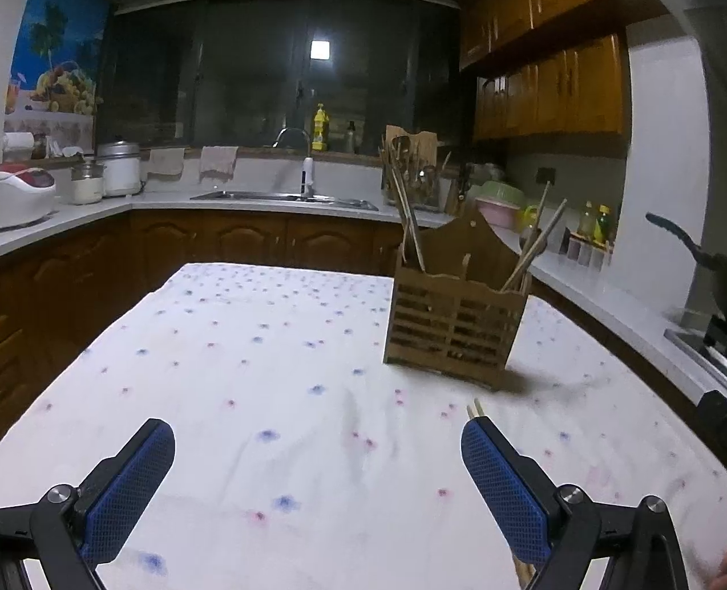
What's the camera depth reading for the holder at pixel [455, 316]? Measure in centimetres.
36.9
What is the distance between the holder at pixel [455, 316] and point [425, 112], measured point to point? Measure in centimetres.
194.8
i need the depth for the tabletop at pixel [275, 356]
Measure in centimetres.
38.2
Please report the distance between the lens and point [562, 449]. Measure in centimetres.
28.5
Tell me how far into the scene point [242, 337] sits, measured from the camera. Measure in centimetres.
41.1
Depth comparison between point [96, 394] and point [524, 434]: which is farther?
point [524, 434]
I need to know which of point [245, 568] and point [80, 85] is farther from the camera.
point [80, 85]
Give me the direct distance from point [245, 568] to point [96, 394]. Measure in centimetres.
22.2
